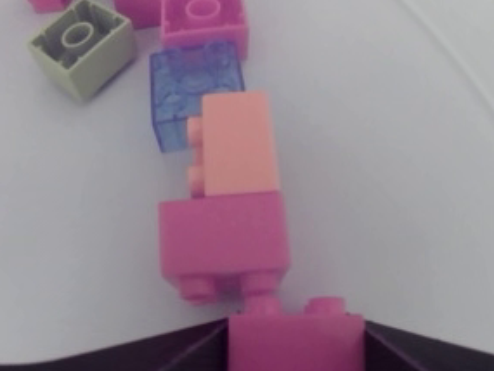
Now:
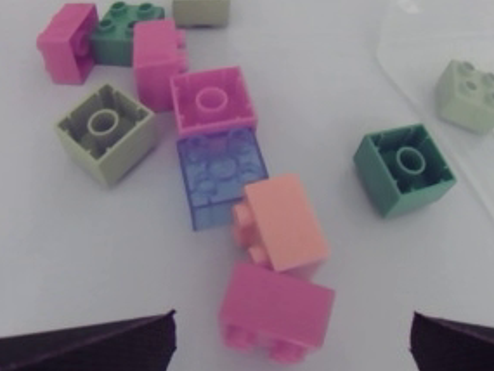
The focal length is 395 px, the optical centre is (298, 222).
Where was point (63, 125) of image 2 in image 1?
[36, 42]
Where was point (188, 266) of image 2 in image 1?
[164, 178]
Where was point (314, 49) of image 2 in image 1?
out of view
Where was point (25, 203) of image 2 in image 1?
out of view
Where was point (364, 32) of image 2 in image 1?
out of view
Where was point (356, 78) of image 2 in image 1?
out of view
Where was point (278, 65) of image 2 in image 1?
out of view
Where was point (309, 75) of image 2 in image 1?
out of view
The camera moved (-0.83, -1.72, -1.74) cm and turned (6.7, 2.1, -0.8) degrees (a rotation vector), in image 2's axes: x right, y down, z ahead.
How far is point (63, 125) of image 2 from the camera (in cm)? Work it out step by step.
Same point in image 1: (36, 42)
Lens distortion: too large to triangulate
Estimated depth ≈ 13.7 cm
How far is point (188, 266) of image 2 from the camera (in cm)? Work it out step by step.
Same point in image 1: (164, 178)
Lens distortion: too large to triangulate
Estimated depth ≈ 14.5 cm
